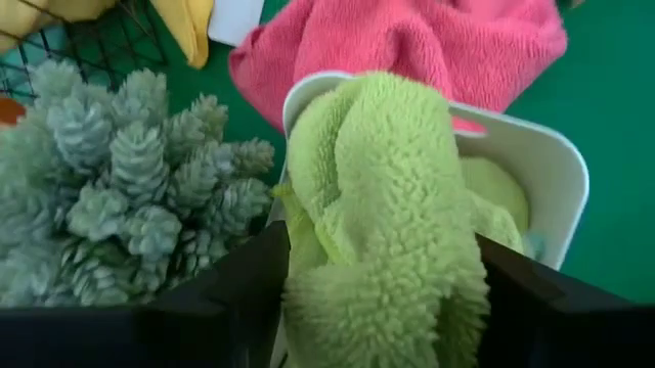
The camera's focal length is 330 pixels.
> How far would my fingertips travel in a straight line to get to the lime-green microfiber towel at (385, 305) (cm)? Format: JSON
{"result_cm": 4.3}
